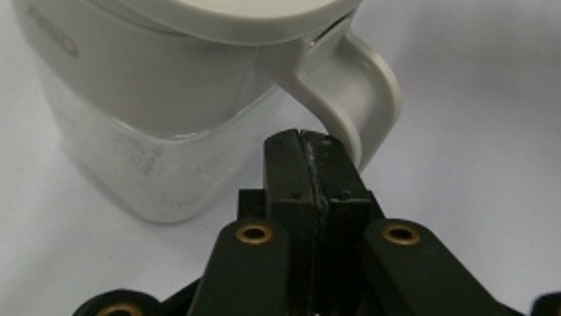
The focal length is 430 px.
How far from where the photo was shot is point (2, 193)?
0.506 ft

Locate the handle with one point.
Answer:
(351, 102)

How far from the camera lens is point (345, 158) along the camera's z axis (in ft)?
0.33

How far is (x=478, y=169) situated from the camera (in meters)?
0.21

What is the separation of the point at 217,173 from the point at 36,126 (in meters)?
0.08

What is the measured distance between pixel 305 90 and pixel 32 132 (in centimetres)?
12.6

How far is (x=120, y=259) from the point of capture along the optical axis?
0.505ft

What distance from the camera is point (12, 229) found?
0.15 m

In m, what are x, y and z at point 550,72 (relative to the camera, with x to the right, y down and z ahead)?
(0.157, -0.050, 0.261)

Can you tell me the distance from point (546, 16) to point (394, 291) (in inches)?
11.41

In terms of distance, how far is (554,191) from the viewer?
0.22m

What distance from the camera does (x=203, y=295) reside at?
0.06 meters

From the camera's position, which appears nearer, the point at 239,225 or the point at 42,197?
the point at 239,225

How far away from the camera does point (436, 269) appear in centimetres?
6.7

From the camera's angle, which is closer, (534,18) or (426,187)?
(426,187)

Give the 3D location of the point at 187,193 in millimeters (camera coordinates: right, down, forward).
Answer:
(-35, 13, 160)

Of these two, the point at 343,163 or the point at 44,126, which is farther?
the point at 44,126

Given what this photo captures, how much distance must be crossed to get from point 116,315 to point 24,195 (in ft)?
0.40
